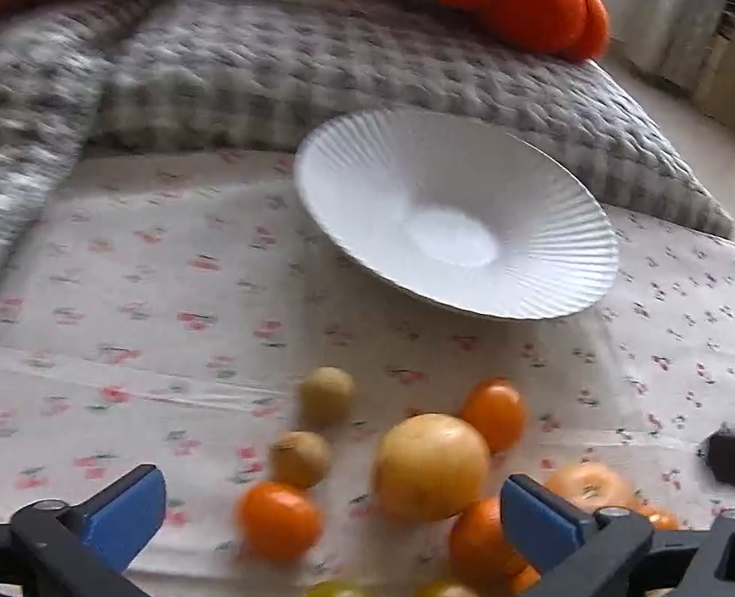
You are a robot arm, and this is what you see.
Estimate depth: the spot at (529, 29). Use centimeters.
48.7 centimeters

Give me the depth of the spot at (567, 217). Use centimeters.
37.8 centimeters

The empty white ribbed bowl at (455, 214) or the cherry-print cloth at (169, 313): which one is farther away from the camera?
the empty white ribbed bowl

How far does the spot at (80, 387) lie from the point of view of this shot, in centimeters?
25.2 centimeters

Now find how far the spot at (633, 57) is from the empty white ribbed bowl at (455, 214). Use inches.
87.9 inches

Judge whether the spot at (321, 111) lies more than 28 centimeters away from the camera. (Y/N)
Y

